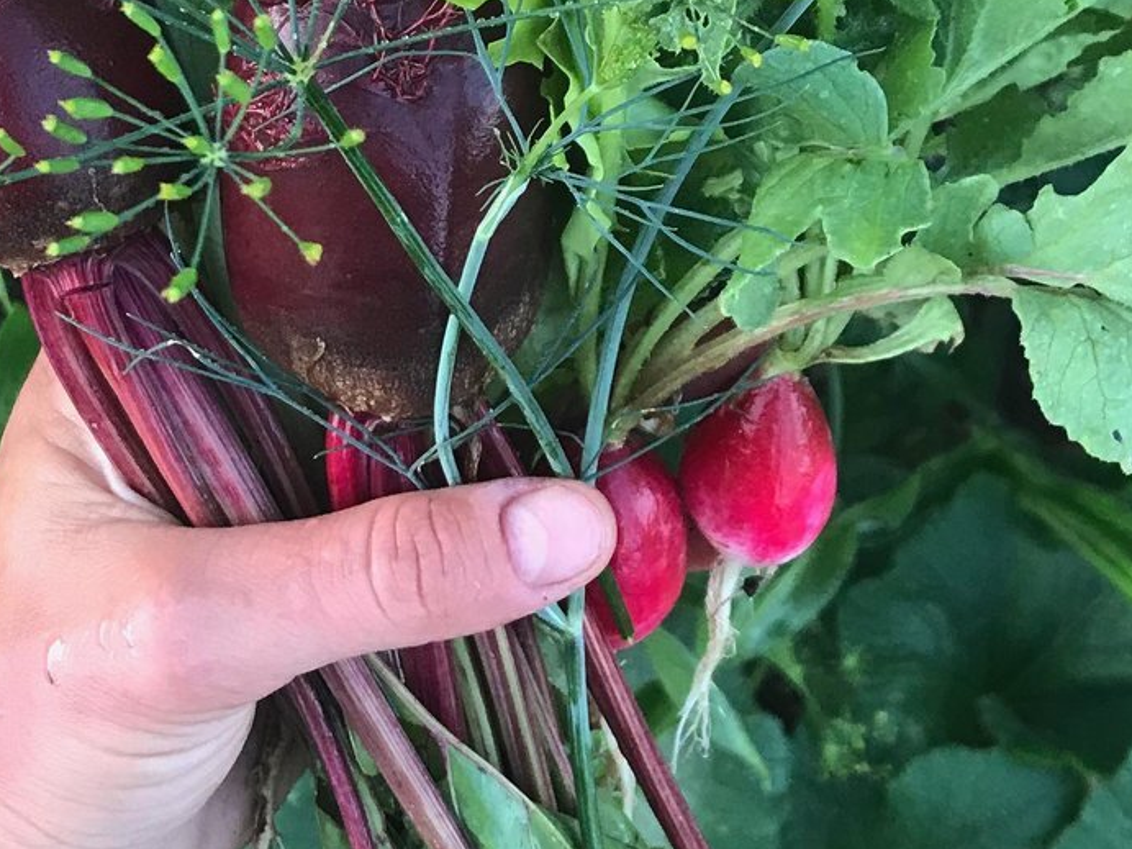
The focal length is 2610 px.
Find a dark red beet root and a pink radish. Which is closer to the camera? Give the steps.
Dark red beet root: at (400, 123), depth ≈ 40.6 cm
Pink radish: at (762, 474), depth ≈ 47.4 cm
Compare the depths: 40.6 < 47.4
Answer: dark red beet root
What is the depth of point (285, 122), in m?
0.408
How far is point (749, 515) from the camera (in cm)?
47.5
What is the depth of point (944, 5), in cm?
40.8
